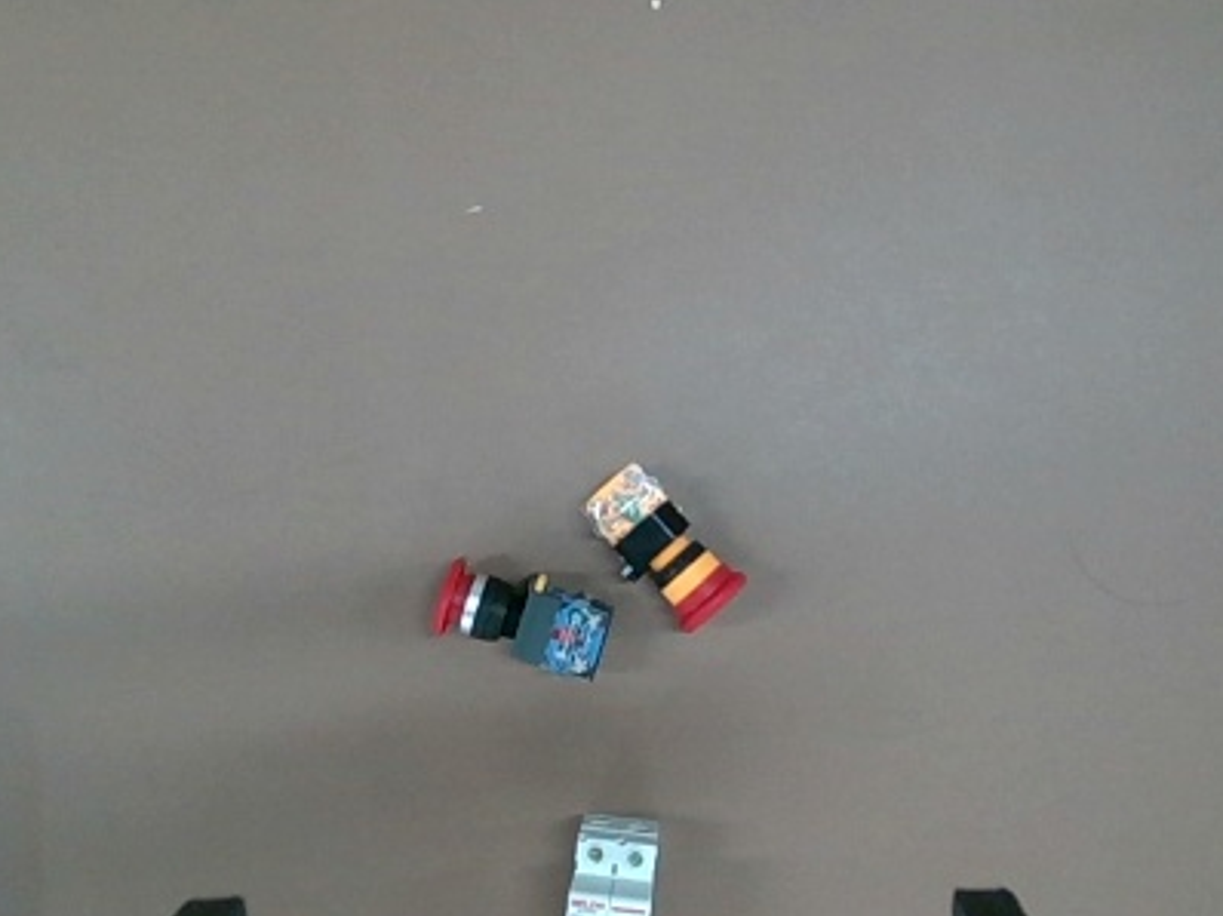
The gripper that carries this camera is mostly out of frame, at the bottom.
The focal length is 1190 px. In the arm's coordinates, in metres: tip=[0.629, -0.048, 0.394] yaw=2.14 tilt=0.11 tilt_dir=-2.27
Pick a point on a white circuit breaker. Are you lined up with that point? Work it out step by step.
White circuit breaker: pixel (606, 914)
Where the gripper would land: (676, 605)
Gap right in the picture ≈ -0.030 m
Gap up in the picture ≈ -0.127 m
Picture right, in the arm's axes = (cos(yaw), sin(yaw)) = (cos(2.14), sin(2.14)) = (-0.539, 0.842)
Picture up, in the arm's axes = (-sin(yaw), cos(yaw)) = (-0.842, -0.539)
Move = gap right * picture right + gap up * picture up = -0.030 * (-0.539, 0.842) + (-0.127) * (-0.842, -0.539) = (0.123, 0.043) m
Goal = tip + move = (0.629, -0.048) + (0.123, 0.043) = (0.752, -0.005) m
Distance to move = sqrt(0.123^2 + 0.043^2) = 0.130 m
Lined up (within 0.02 m)? 0.130 >= 0.02, so no
